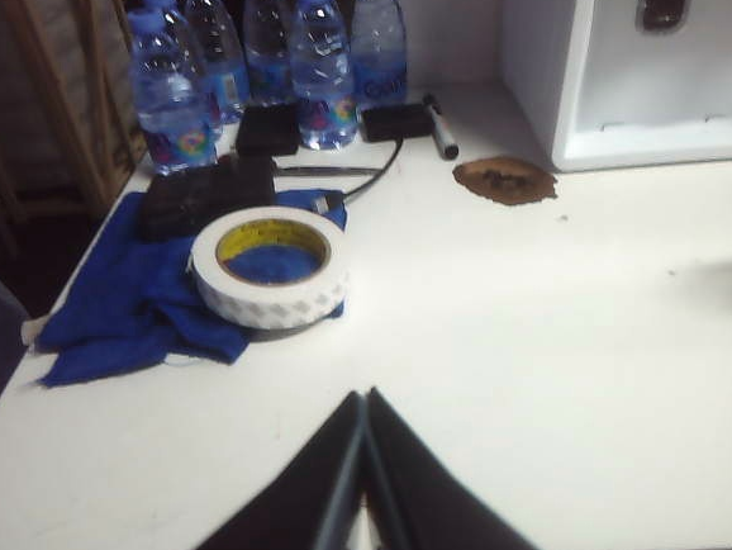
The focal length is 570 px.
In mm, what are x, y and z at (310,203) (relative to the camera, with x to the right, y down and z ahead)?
(-50, -65, 520)

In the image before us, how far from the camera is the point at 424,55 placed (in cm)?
74.7

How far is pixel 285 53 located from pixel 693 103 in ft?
1.45

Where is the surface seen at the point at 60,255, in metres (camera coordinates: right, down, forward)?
(-0.965, -0.062, 1.815)

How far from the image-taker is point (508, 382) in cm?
37.8

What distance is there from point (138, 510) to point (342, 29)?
0.48 metres

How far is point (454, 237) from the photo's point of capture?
1.638 ft

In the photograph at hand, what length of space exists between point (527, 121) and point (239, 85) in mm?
343

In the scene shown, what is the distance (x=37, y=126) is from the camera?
1819 millimetres

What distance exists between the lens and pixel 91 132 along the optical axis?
1.97 m

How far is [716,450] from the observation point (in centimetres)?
33.3

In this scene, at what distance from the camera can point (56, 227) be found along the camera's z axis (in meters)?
1.93

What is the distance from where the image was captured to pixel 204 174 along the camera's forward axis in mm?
509

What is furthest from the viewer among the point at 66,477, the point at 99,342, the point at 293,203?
the point at 293,203

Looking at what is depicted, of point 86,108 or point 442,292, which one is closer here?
point 442,292

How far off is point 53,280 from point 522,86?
155.8 cm

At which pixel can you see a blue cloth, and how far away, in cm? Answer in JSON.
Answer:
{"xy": [136, 302], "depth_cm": 44.4}

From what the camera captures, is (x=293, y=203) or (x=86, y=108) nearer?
(x=293, y=203)
